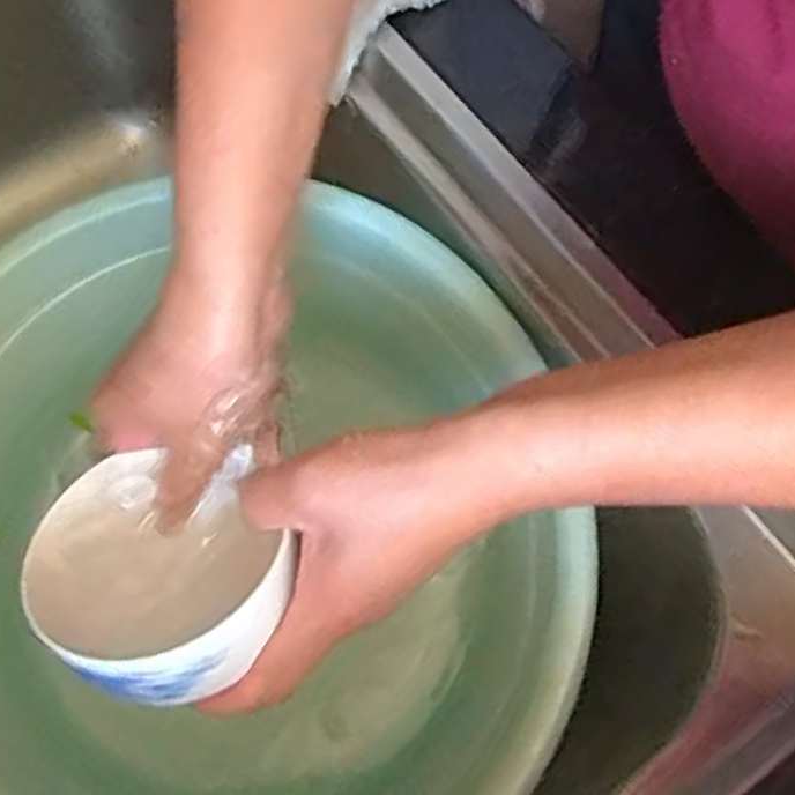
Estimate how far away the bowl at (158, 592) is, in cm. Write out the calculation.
Edges: (21, 576), (295, 576)
Physical size: about 11.0 cm
Size in pixels = 295 - 21 = 274 px
Focal length: about 910 px
Depth = focal length * physical size / size in pixels = 910 * 11.0 / 274 = 36.5 cm
